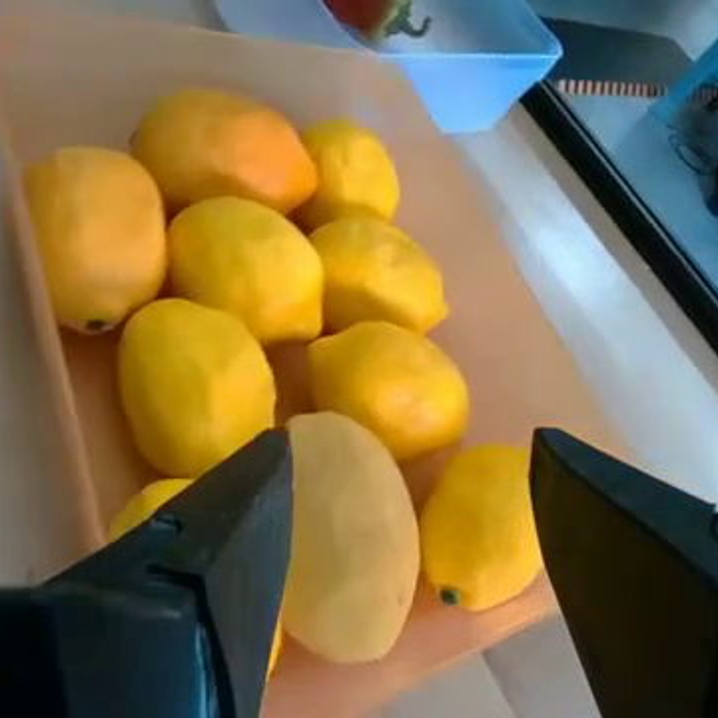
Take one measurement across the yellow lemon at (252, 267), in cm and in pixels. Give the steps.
Real size: about 6.5 cm
Edges: (171, 222), (319, 305)
Size in pixels = sqrt((319 - 171)^2 + (305 - 222)^2) = 170 px
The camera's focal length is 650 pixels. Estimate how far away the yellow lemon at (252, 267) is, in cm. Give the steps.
Distance = focal length * real size / size in pixels = 650 * 6.5 / 170 = 24.9 cm
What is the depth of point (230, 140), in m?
0.266
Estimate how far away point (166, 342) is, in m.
0.215
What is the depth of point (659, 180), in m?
2.263
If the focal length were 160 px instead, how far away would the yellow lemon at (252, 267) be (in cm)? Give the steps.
Distance = focal length * real size / size in pixels = 160 * 6.5 / 170 = 6.1 cm
